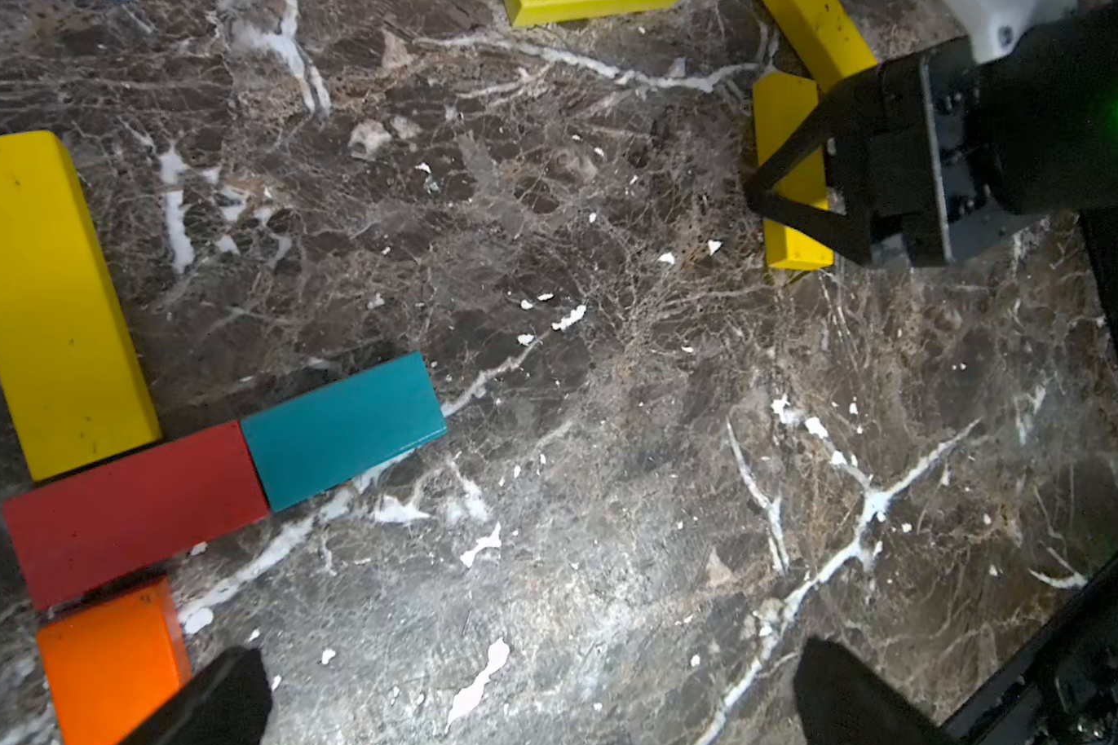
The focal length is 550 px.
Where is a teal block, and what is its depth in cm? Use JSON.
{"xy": [343, 427], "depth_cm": 17.9}
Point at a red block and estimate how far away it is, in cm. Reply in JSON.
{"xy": [136, 512], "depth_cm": 15.6}
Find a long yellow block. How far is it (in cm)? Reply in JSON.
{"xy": [41, 298], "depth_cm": 15.4}
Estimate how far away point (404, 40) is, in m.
0.218
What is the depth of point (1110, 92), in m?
0.153
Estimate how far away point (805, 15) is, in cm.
28.5
